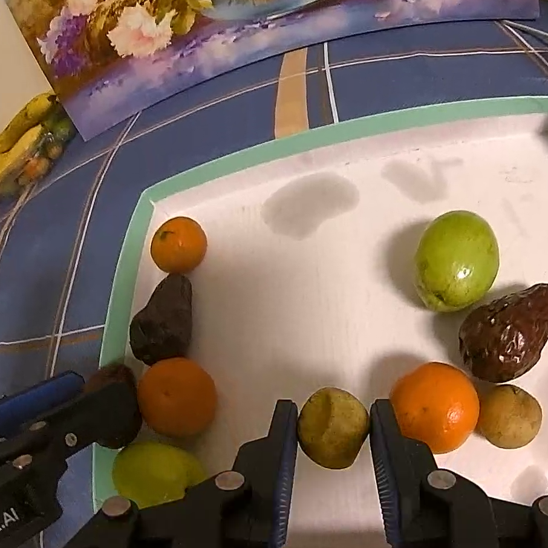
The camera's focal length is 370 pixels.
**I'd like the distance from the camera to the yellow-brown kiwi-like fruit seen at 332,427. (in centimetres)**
about 10.6 cm

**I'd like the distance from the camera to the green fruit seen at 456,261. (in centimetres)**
about 14.0 cm

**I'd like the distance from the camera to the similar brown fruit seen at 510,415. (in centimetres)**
about 12.1 cm

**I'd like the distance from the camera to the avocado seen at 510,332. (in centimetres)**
about 12.6 cm

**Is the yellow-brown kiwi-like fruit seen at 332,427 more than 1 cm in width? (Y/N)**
Y

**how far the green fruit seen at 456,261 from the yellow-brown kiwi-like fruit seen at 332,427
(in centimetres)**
about 8.1 cm

